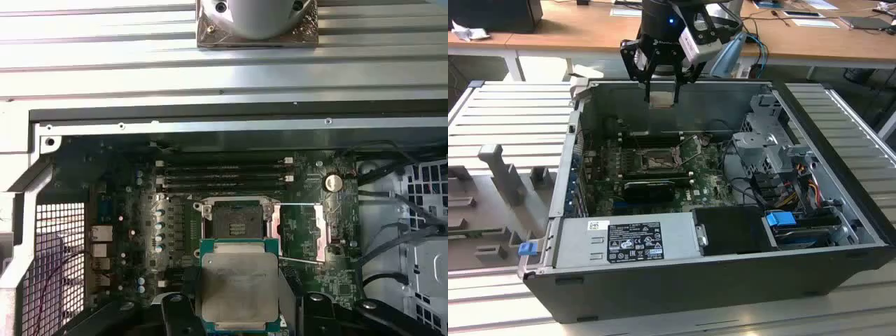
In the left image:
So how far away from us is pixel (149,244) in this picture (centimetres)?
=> 32.6 centimetres
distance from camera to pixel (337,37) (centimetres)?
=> 36.2 centimetres
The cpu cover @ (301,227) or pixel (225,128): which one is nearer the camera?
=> pixel (225,128)
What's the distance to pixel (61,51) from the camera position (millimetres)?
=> 372 millimetres
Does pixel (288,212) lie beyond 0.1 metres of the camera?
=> yes
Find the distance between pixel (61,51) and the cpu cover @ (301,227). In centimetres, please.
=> 38.8 centimetres
